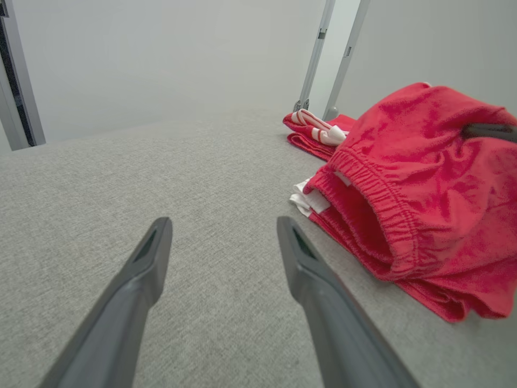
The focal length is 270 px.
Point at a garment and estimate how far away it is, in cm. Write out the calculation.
Position in the image: (424, 178)
Edges: (383, 280), (505, 141)
Apparent size = sqrt((505 - 383)^2 + (280 - 141)^2) = 185 px
Real size: about 12.2 cm
Depth = focal length * real size / apparent size = 270 * 12.2 / 185 = 17.8 cm
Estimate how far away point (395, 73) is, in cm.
75.2
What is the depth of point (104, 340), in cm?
5.9
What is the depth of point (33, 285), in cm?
13.1
